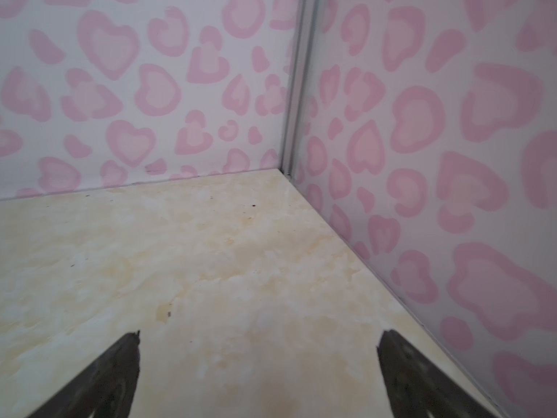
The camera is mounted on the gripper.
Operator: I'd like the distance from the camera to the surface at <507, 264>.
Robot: 9.8 in
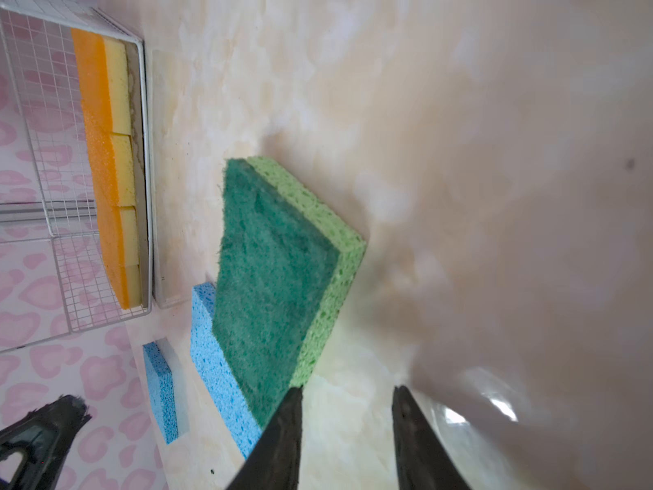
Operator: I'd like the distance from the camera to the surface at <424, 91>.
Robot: 3.1 in
